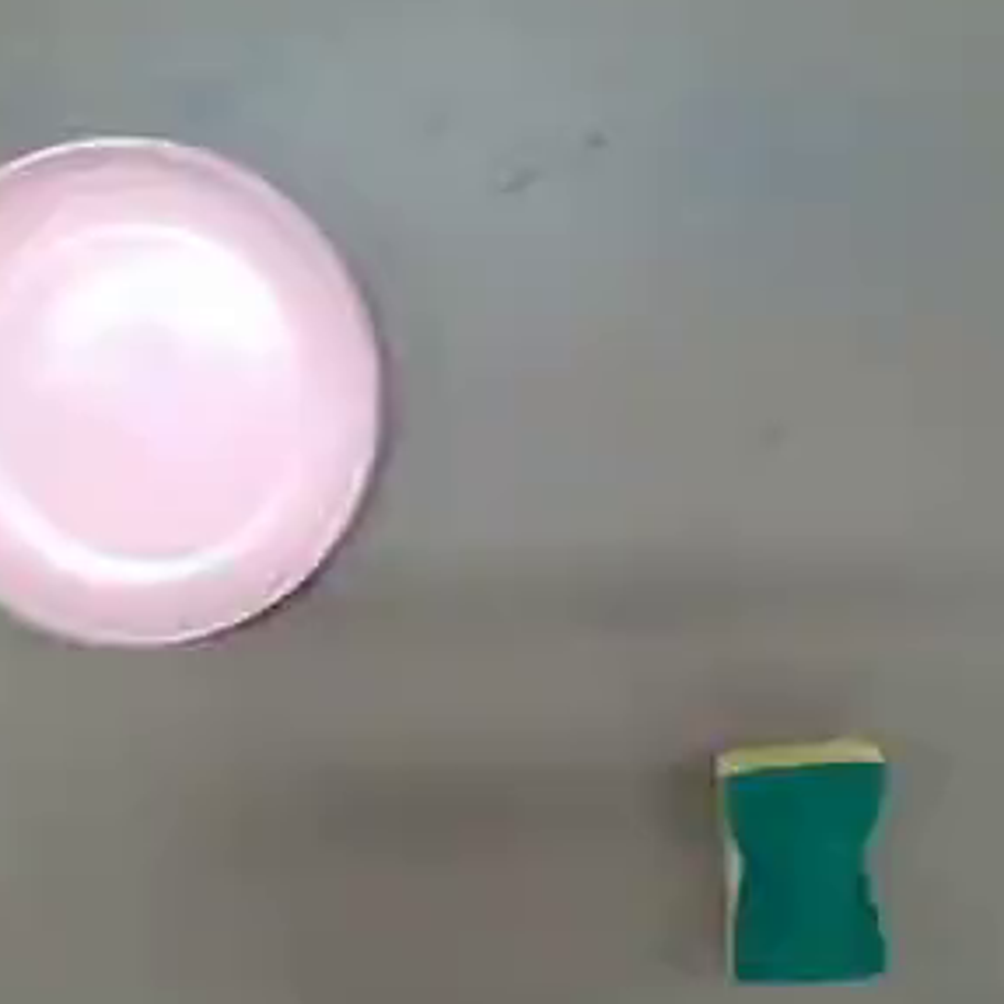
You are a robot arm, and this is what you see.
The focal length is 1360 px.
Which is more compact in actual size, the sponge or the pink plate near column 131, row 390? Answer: the sponge
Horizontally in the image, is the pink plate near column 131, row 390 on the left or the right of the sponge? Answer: left
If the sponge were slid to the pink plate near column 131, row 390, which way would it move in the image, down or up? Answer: up
